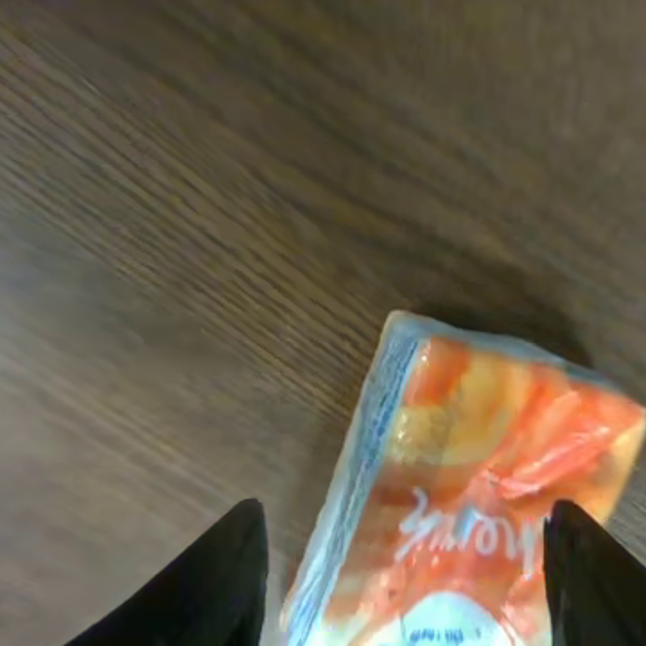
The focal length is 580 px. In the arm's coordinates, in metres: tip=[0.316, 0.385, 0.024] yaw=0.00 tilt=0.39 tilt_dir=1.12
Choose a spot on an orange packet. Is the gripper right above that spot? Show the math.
Orange packet: pixel (483, 476)
Going straight down, the gripper lands at: (388, 515)
Gap right in the picture ≈ 0.017 m
Gap up in the picture ≈ 0.006 m
Picture right, in the arm's axes = (cos(yaw), sin(yaw)) = (cos(0.00), sin(0.00)) = (1.000, 0.000)
Picture up, in the arm's axes = (-sin(yaw), cos(yaw)) = (0.000, 1.000)
Move = gap right × picture right + gap up × picture up = 0.017 × (1.000, 0.000) + 0.006 × (0.000, 1.000) = (0.017, 0.006) m
Goal = tip + move = (0.316, 0.385) + (0.017, 0.006) = (0.333, 0.391) m
Distance to move = √(0.017² + 0.006²) = 0.018 m
Lined up (within 0.02 m)? 0.018 < 0.02, so yes
